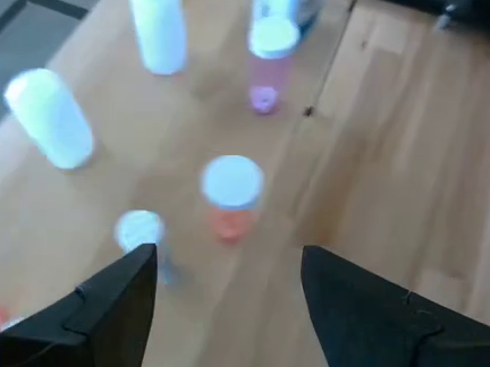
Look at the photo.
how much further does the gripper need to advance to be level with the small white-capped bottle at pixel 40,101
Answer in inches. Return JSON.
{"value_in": 4.0}
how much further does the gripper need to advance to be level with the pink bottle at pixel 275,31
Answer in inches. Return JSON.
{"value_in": 5.0}
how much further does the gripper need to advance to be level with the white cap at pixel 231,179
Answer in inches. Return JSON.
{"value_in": 2.6}
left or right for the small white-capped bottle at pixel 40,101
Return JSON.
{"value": "left"}
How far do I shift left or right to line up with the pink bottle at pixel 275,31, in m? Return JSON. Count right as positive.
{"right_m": 0.030}
